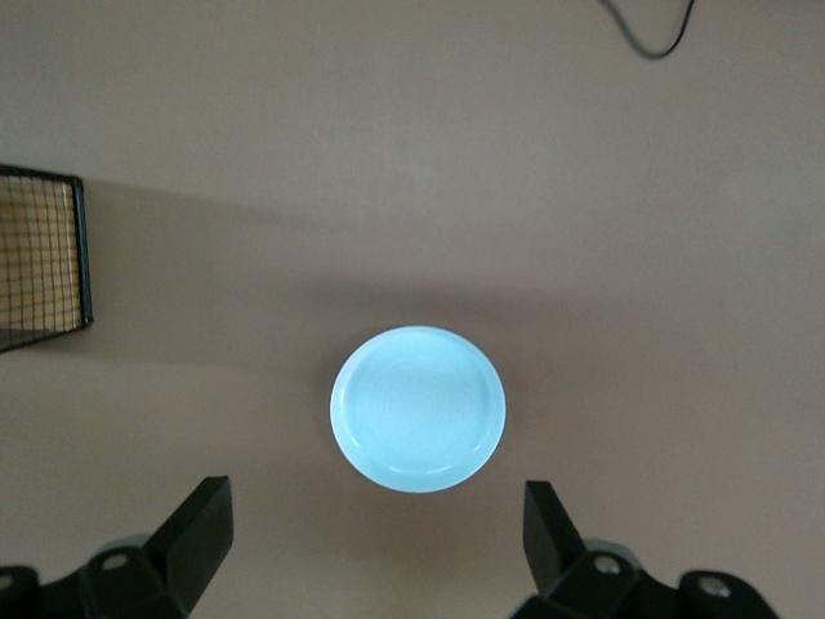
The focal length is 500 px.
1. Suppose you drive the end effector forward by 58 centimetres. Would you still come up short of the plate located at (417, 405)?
no
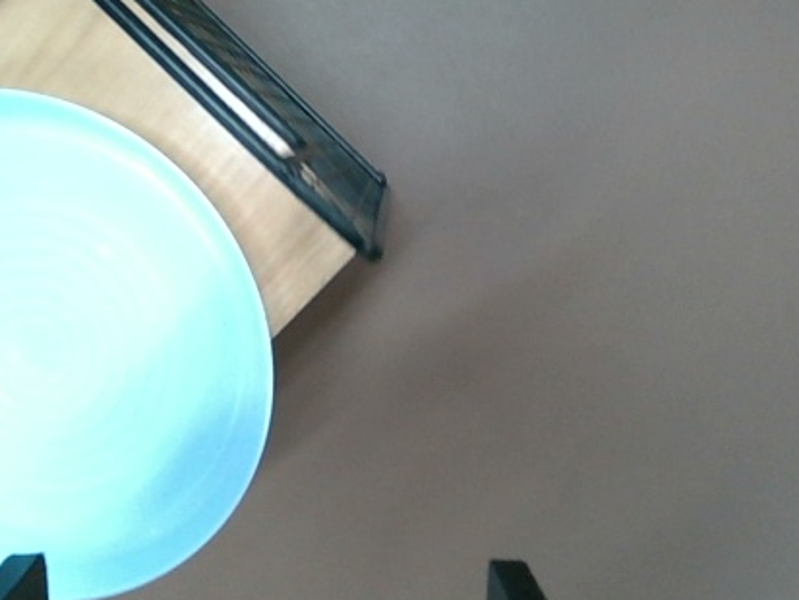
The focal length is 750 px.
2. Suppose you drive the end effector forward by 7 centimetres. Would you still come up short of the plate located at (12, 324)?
yes
